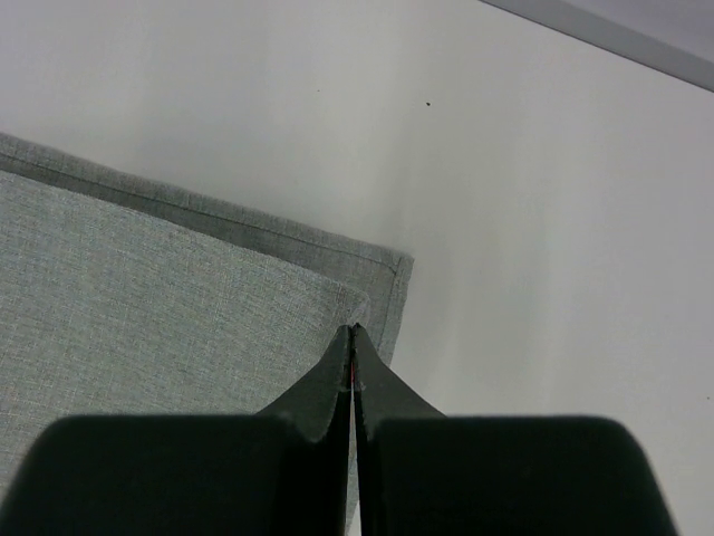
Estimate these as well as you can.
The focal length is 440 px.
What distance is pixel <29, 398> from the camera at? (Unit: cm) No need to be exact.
22 centimeters

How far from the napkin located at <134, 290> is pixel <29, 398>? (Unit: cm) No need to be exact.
7 centimeters

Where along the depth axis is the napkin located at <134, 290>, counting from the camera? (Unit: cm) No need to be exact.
23 centimeters

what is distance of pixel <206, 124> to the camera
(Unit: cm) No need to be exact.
24 centimeters

